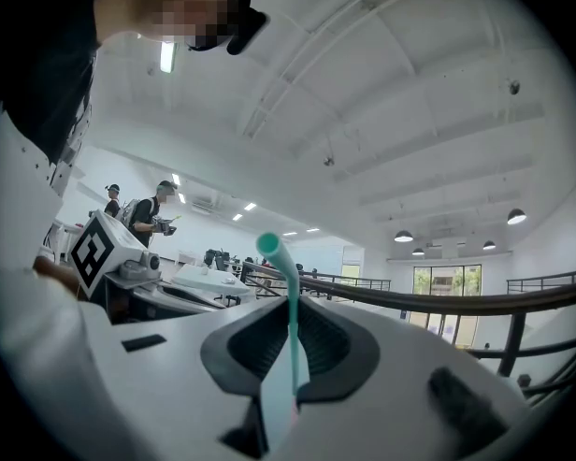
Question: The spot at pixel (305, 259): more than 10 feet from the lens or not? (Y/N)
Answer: Y.

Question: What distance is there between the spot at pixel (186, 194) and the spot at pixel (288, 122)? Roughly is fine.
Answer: 15 feet or so.

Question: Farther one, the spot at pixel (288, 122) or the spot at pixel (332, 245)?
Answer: the spot at pixel (332, 245)

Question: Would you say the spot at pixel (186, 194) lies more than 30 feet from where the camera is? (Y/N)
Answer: N.

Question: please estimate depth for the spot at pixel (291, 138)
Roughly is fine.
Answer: About 9 feet from the camera.

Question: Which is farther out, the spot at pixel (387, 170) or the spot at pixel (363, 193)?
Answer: Looks like the spot at pixel (363, 193).

